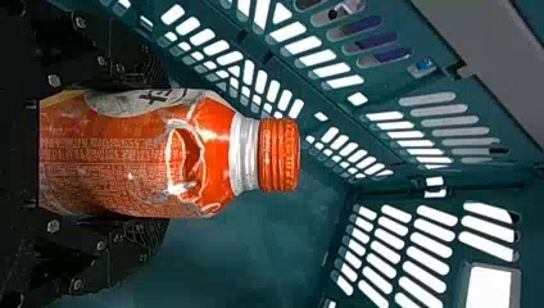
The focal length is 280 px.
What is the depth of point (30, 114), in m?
0.089
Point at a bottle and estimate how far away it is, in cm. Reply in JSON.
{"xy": [153, 153], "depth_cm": 12.3}
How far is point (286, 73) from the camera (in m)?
0.220
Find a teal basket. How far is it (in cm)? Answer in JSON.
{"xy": [416, 144], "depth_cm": 23.2}
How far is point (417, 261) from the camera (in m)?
0.235
